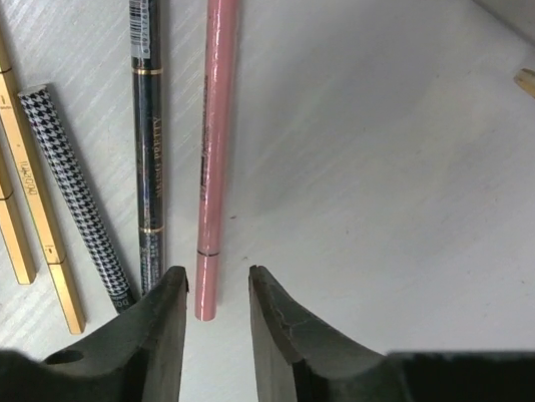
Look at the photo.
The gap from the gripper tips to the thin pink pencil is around 3.1 inches.
